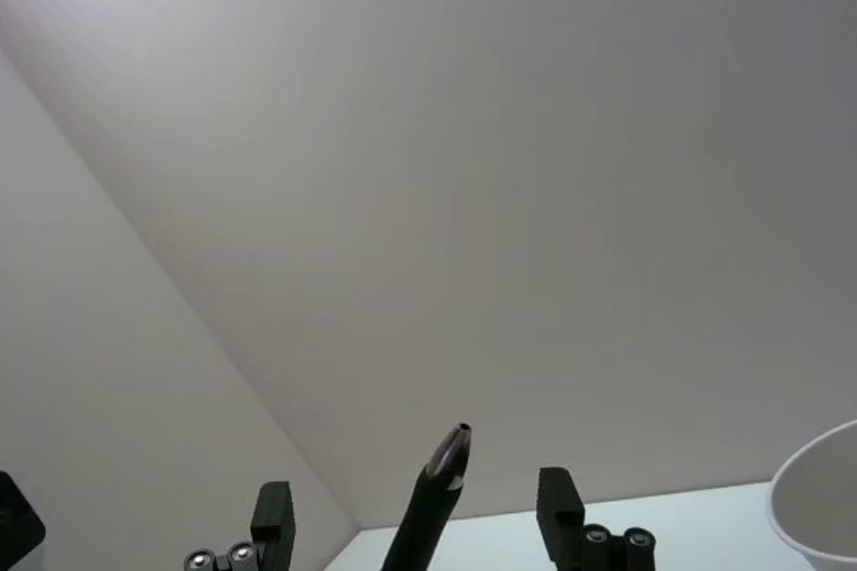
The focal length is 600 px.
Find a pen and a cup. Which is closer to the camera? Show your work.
Pen: pixel (438, 488), depth ≈ 14.7 cm
Cup: pixel (830, 491), depth ≈ 26.1 cm
Comparison: 14.7 < 26.1
Closer to the camera: pen
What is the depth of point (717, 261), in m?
0.387
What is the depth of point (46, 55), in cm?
75.0
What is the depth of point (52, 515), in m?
0.649
